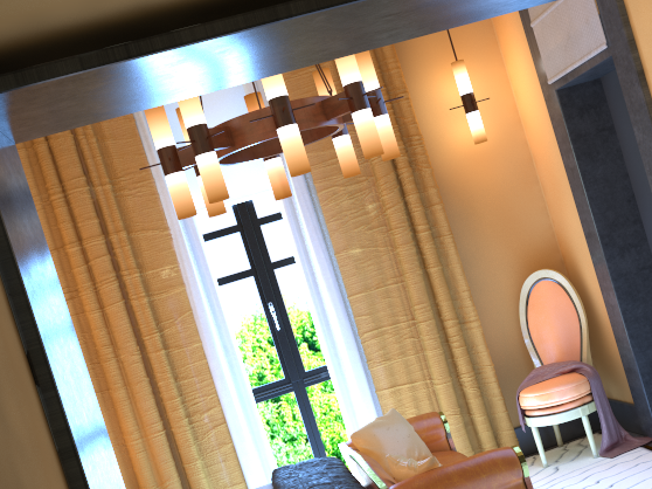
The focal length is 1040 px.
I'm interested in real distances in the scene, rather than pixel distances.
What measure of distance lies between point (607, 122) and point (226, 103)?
7.98 ft

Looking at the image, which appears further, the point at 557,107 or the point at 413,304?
the point at 413,304

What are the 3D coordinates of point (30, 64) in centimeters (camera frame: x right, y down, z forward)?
(-67, -41, 247)

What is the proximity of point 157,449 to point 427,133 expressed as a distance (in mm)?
2602

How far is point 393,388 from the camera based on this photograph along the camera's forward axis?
6.47 m

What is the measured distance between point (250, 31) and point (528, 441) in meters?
4.90

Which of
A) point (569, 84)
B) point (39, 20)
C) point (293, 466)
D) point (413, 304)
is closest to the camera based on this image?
point (39, 20)

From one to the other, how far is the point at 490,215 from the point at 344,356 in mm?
1342

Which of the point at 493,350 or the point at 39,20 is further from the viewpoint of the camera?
the point at 493,350

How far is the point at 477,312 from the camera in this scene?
22.0 feet

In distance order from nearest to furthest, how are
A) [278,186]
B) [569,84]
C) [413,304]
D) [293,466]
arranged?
1. [278,186]
2. [293,466]
3. [569,84]
4. [413,304]

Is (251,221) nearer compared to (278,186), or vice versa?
(278,186)

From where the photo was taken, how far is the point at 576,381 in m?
6.04

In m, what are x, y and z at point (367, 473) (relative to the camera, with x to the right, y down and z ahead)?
(0.19, 1.03, 4.65)

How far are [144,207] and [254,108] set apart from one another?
1.47 m

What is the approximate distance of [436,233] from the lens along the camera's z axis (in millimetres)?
6552

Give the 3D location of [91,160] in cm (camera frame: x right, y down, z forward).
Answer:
(-138, -49, 629)

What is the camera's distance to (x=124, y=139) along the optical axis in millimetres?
6354

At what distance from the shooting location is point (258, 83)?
6.53 m

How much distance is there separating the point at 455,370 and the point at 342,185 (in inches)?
53.8

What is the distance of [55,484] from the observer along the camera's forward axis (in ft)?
6.92

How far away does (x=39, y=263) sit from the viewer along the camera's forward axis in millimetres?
2566

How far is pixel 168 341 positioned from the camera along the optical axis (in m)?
6.33
